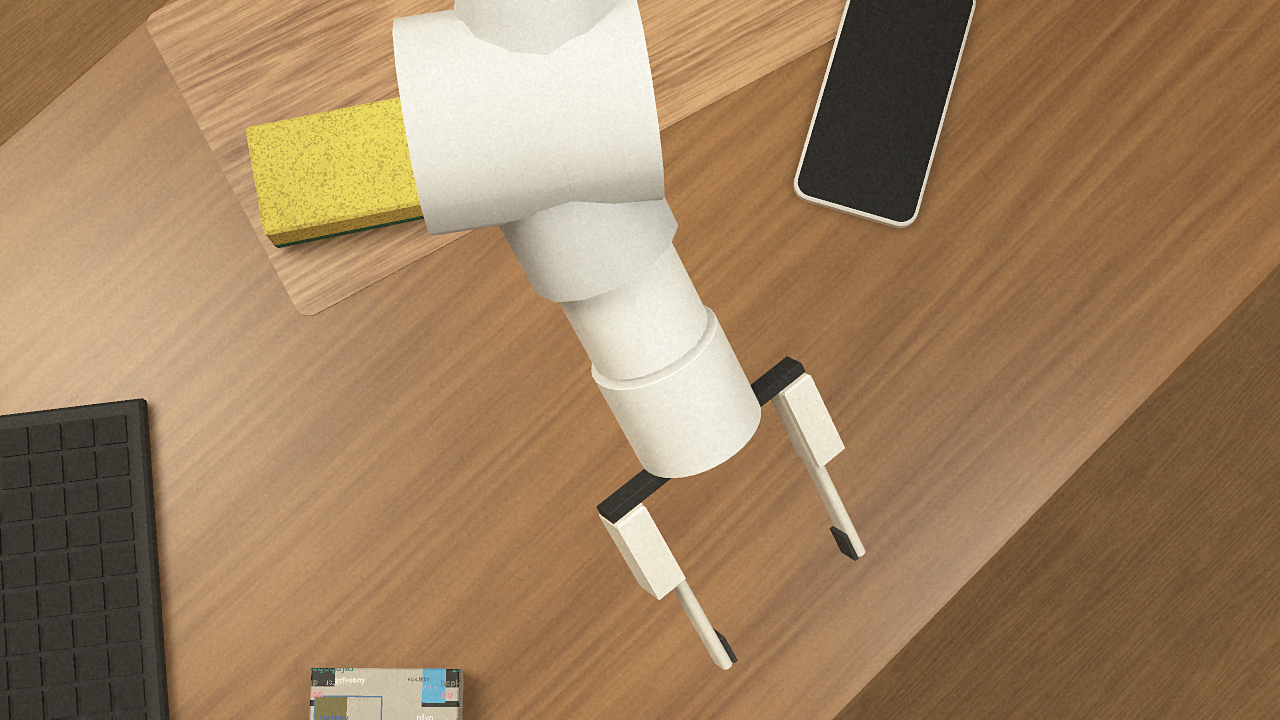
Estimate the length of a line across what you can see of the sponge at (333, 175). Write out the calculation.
Physical size ~ 7.3 cm
Opposite edges: (321, 112), (345, 234)
Apparent size = sqrt((345 - 321)**2 + (234 - 112)**2) = 124 px
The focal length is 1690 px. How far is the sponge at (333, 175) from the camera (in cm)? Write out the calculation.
Distance = focal length * physical size / apparent size = 1690 * 7.3 / 124 = 99.5 cm
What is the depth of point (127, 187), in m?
1.029
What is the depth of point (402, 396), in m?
1.006
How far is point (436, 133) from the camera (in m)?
0.622
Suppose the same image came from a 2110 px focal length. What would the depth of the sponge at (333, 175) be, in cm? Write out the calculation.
Distance = focal length * physical size / apparent size = 2110 * 7.3 / 124 = 124.2 cm
